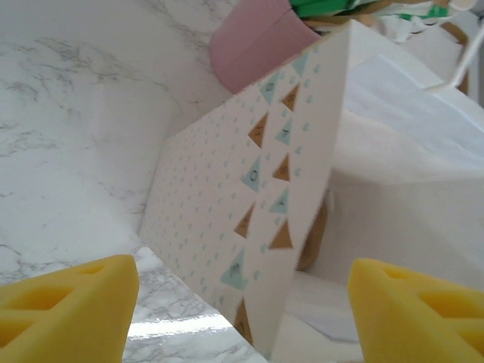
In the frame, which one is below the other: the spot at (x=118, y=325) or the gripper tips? The spot at (x=118, y=325) appears below the gripper tips in the frame.
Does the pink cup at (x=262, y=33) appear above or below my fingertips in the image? In the image, the pink cup at (x=262, y=33) is above the fingertips.
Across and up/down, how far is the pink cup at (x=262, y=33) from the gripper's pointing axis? You'd move 1.5 cm to the right and 5.9 cm up.
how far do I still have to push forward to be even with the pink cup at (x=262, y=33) It's 23.5 cm.
